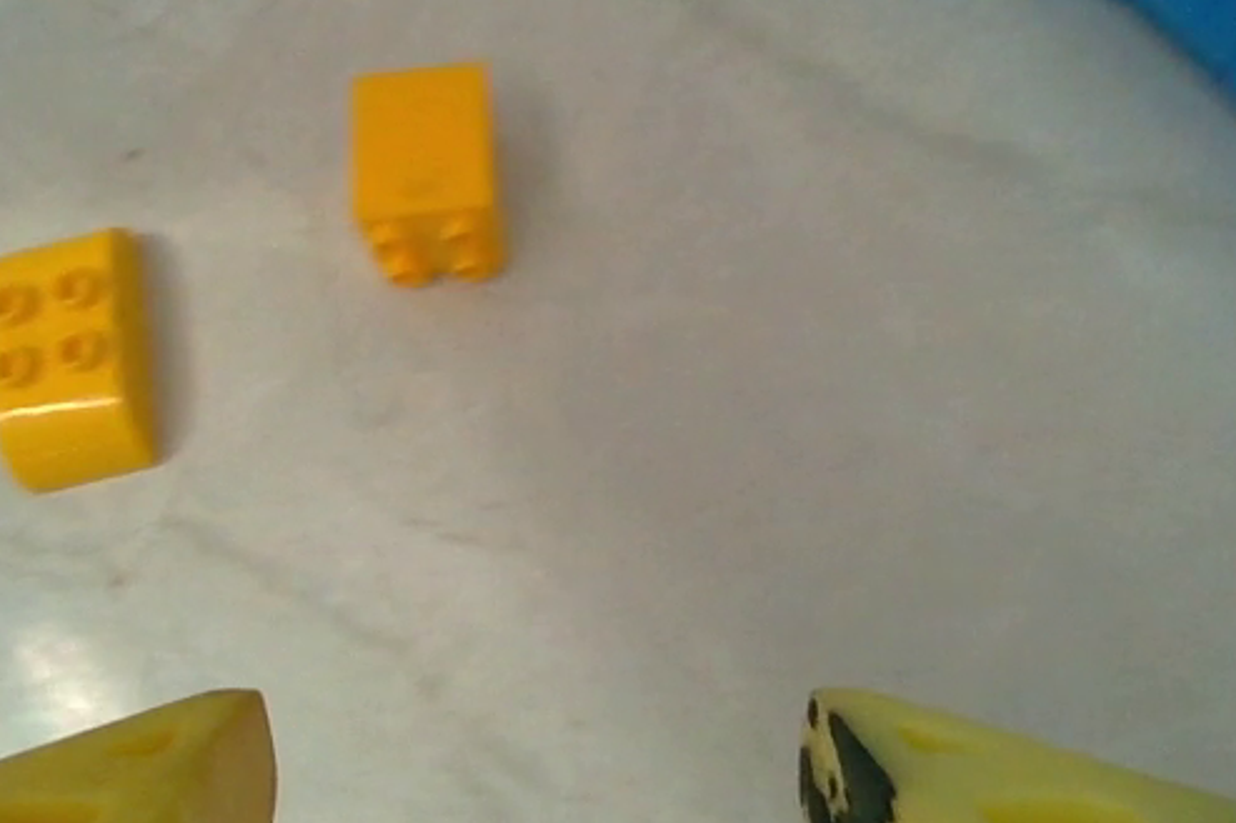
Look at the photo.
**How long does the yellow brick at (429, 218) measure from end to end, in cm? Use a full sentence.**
In real life, the yellow brick at (429, 218) is about 4.7 cm long.

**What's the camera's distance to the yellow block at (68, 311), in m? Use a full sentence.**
Relative to the camera, the yellow block at (68, 311) sits at a depth of 0.229 m.

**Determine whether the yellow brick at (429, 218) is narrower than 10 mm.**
No.

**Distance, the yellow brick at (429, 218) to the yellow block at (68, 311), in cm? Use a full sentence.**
The real-world distance between the yellow brick at (429, 218) and the yellow block at (68, 311) is approximately 8.8 cm.

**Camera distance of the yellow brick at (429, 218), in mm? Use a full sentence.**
Seen from the camera, the yellow brick at (429, 218) lies at a depth of 218 mm.

